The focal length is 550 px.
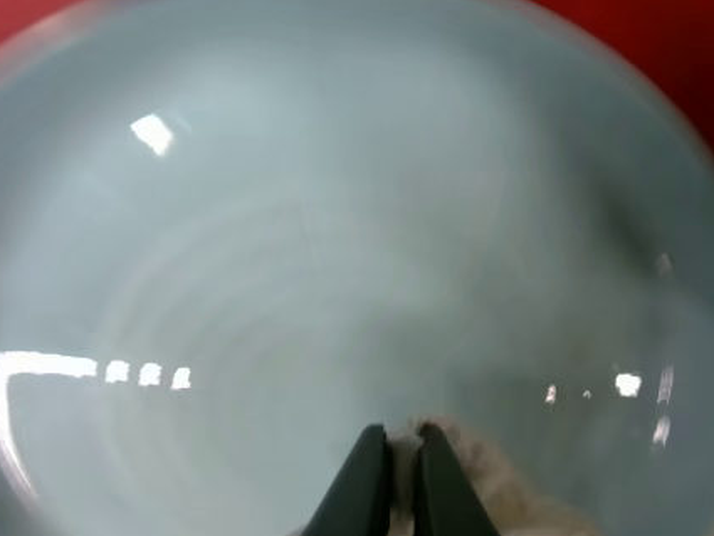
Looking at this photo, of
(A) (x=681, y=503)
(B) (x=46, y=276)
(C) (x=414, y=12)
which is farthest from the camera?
(A) (x=681, y=503)

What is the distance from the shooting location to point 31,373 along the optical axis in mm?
118

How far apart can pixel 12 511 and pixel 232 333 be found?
67mm

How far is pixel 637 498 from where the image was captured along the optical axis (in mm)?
132

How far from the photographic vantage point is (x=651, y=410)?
12.5cm

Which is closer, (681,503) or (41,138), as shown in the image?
(41,138)

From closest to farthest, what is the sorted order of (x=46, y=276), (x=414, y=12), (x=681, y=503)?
(x=414, y=12) → (x=46, y=276) → (x=681, y=503)

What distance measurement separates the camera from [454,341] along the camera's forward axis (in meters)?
0.118

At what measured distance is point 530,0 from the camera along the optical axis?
0.316 ft

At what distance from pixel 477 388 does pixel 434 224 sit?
4.1cm

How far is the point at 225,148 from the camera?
0.101m

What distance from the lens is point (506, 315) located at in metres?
0.117

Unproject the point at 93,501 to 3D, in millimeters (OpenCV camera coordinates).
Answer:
(-60, 53, 131)

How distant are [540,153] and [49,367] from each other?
108 mm

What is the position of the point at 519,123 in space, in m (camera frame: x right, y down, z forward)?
(0.030, -0.027, 0.098)

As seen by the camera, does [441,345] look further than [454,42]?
Yes

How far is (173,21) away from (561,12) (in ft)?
0.225

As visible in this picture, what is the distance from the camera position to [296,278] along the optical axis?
0.111m

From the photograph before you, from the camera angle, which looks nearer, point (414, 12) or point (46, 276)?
point (414, 12)

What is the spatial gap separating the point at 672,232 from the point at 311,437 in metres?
0.090

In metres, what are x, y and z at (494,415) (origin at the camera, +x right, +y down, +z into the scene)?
(0.032, 0.034, 0.125)

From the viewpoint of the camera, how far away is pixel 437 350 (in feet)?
0.391

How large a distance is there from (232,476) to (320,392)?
0.030 metres
